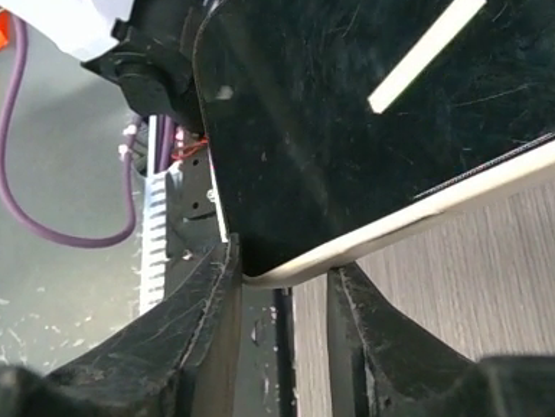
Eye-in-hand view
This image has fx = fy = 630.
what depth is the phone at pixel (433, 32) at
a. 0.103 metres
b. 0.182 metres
a. 0.103 metres
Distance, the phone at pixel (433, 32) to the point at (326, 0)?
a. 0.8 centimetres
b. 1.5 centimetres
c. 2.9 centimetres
c. 2.9 centimetres
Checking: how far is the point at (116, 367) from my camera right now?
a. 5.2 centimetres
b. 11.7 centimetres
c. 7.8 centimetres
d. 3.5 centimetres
c. 7.8 centimetres
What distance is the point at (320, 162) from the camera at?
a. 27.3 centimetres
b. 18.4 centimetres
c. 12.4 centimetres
c. 12.4 centimetres
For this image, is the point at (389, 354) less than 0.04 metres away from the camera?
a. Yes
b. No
b. No
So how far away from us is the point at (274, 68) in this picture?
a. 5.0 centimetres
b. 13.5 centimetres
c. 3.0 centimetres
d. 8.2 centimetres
b. 13.5 centimetres
